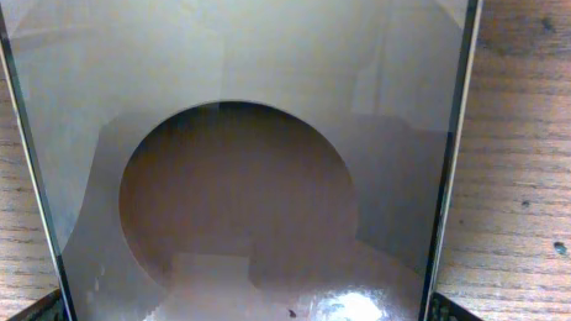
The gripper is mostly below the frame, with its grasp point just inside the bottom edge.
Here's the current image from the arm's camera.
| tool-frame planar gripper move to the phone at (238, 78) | 0.3 centimetres to the left, 5.7 centimetres up |
